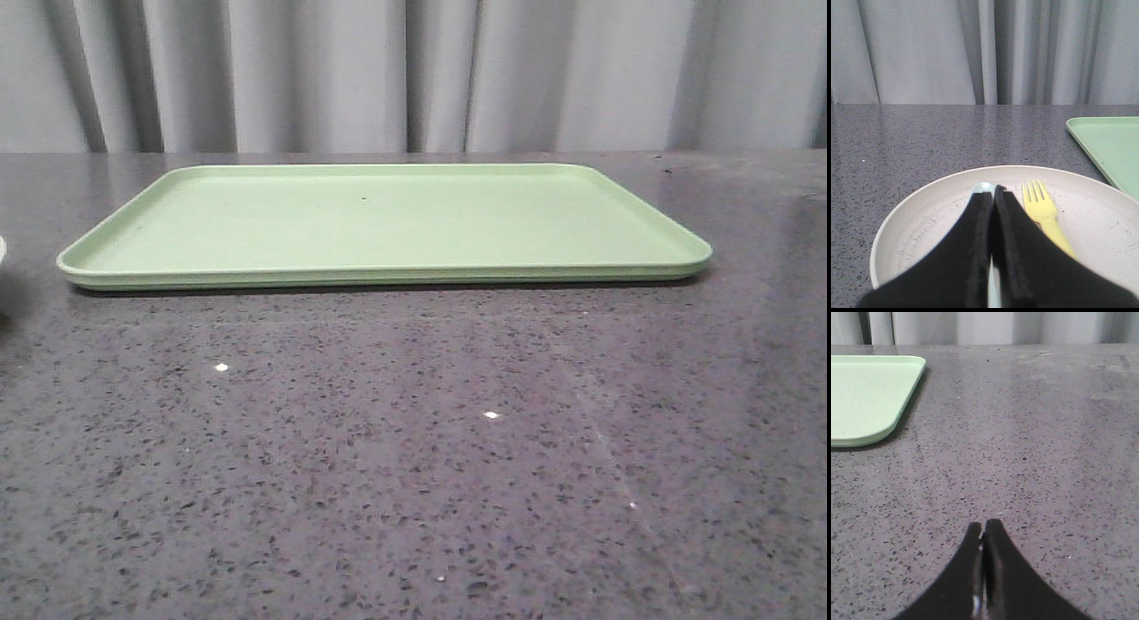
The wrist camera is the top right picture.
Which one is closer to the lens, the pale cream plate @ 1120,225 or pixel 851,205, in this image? pale cream plate @ 1120,225
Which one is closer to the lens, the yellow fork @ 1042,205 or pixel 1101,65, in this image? yellow fork @ 1042,205
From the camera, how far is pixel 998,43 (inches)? 24.2
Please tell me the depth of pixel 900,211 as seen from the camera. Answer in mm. 246
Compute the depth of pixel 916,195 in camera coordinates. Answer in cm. 26.4
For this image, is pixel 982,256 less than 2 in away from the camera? no
